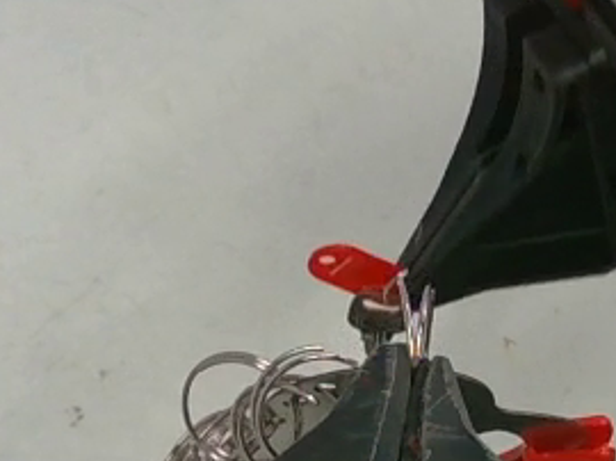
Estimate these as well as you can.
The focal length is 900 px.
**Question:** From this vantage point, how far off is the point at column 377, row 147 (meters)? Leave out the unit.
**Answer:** 0.630

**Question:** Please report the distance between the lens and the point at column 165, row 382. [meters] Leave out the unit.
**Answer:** 0.513

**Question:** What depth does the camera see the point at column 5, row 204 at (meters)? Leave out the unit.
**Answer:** 0.550

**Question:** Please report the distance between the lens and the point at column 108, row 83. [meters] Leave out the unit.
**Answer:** 0.609

